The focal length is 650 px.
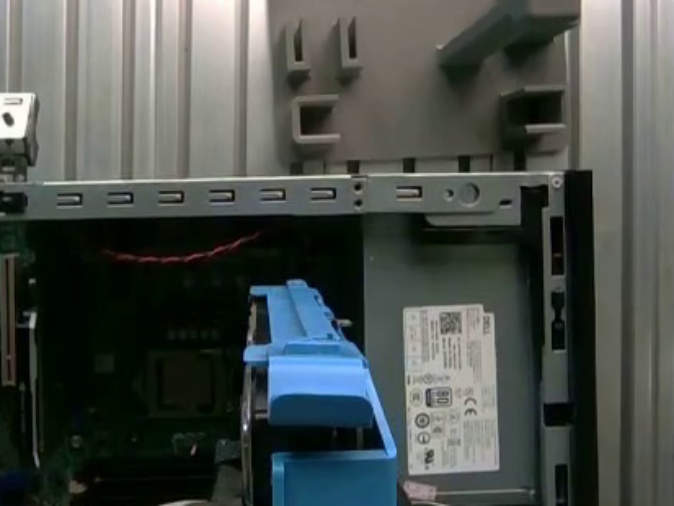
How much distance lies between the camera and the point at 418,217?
30.0 cm

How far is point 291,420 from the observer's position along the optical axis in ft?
0.360

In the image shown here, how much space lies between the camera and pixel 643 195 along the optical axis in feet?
1.590

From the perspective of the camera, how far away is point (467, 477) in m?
0.314

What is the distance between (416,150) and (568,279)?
17.7 centimetres

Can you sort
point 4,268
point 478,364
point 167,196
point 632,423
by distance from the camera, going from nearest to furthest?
point 167,196, point 478,364, point 4,268, point 632,423

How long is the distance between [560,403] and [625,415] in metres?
0.219

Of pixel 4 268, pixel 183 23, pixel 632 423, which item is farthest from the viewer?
pixel 632 423

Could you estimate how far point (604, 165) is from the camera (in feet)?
1.574

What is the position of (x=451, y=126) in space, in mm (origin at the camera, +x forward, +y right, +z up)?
(455, 79, 88)

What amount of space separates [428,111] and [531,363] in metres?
0.205

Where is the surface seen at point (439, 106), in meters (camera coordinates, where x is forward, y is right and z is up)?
(0.453, 0.071, 0.102)

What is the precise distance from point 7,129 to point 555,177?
0.857ft

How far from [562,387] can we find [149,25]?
342 mm

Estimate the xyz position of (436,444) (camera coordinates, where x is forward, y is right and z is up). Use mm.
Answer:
(311, 45, -88)

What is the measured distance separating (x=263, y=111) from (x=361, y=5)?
0.329 ft

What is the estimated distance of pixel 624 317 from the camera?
1.601 ft

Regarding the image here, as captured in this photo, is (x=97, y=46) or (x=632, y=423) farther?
(x=632, y=423)

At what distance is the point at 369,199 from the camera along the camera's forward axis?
0.934ft

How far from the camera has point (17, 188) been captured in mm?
264

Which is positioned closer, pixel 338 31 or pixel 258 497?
pixel 258 497

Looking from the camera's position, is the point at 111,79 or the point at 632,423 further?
the point at 632,423

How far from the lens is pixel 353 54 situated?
1.405ft
